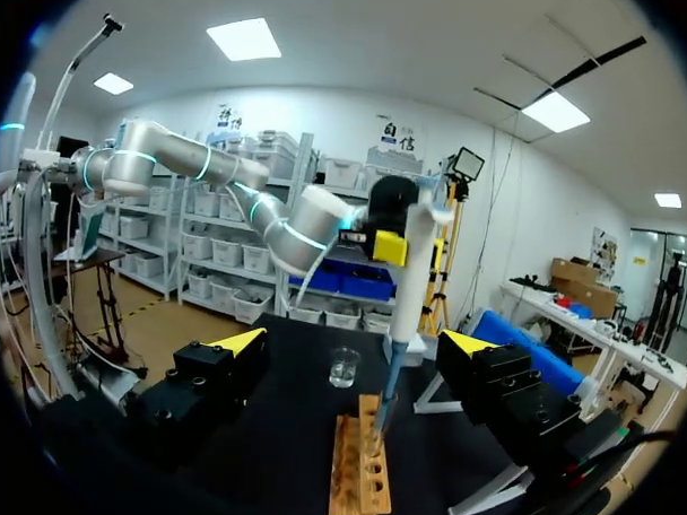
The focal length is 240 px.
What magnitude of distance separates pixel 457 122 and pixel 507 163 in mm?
790

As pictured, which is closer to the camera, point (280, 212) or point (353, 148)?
point (280, 212)

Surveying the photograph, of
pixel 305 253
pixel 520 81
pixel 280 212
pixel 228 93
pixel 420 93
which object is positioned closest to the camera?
pixel 305 253

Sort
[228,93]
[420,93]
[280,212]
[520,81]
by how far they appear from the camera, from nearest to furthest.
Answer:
1. [280,212]
2. [520,81]
3. [420,93]
4. [228,93]

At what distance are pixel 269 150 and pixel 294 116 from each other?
803mm

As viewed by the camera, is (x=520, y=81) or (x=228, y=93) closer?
(x=520, y=81)

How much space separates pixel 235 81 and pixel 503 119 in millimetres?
3221

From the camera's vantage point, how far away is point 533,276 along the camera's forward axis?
72.02 inches

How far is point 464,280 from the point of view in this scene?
2442 millimetres

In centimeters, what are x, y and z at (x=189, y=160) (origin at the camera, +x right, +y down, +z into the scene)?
(-40.0, -24.2, 48.2)

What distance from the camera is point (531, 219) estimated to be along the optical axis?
2312 mm

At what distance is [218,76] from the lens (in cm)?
194.7

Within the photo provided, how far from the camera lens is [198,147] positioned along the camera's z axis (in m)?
0.494

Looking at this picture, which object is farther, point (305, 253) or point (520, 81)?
point (520, 81)

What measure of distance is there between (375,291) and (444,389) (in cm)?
140.1

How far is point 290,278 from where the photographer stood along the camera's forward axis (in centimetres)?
197.8

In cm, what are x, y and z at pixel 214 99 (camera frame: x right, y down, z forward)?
(-172.7, -202.4, 226.6)

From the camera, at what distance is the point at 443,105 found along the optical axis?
83.12 inches

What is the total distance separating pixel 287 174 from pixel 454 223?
1621mm

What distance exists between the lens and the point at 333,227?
420 millimetres

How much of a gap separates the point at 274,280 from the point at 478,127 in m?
2.807

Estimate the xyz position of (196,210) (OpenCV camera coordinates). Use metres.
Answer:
(-1.474, -0.450, 2.015)

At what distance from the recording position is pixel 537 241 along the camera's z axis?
2.347 metres
